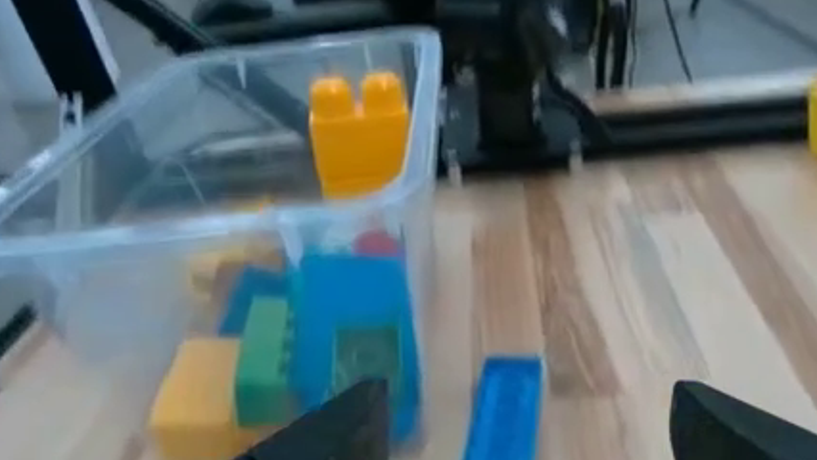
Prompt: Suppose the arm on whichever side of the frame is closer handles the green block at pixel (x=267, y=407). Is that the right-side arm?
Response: no

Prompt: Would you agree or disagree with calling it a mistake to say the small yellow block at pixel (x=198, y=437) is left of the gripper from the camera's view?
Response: disagree

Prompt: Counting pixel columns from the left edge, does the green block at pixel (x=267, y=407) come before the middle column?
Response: yes

